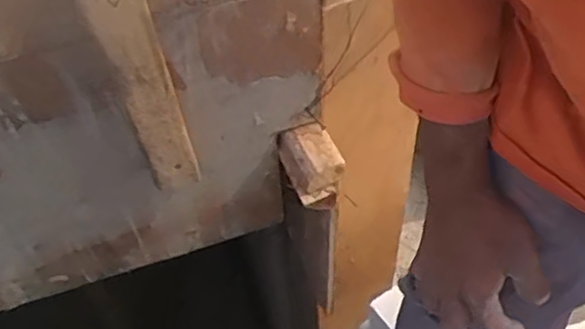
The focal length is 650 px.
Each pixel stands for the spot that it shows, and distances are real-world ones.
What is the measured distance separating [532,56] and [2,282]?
0.743 m

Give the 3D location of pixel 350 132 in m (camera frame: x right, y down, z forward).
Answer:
(0.081, -0.044, 0.900)

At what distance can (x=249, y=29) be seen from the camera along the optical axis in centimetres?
71.2

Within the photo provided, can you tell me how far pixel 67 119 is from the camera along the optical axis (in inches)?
28.77

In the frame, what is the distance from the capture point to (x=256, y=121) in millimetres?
824

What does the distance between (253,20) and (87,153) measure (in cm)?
25.4

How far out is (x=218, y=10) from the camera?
67.9 cm

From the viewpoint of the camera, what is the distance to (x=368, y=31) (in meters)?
0.776

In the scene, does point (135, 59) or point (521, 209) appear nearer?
point (521, 209)

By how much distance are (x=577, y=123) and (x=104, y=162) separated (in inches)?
21.60

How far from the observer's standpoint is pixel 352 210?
3.261 feet

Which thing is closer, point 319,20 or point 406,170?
point 319,20

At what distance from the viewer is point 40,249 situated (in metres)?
0.857

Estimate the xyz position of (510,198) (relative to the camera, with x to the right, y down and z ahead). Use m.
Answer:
(0.162, 0.026, 0.480)

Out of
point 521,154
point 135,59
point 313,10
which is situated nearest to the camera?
point 521,154

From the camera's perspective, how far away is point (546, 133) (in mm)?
446

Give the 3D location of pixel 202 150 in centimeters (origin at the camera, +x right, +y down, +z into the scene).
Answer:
(-11.4, -1.8, 83.0)

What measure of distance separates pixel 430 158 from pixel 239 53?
324mm

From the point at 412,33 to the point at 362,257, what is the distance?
83.6 cm

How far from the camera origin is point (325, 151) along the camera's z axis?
82.1cm

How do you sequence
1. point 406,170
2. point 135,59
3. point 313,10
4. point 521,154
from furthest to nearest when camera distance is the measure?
point 406,170
point 313,10
point 135,59
point 521,154

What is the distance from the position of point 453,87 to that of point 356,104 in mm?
432

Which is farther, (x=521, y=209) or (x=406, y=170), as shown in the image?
(x=406, y=170)
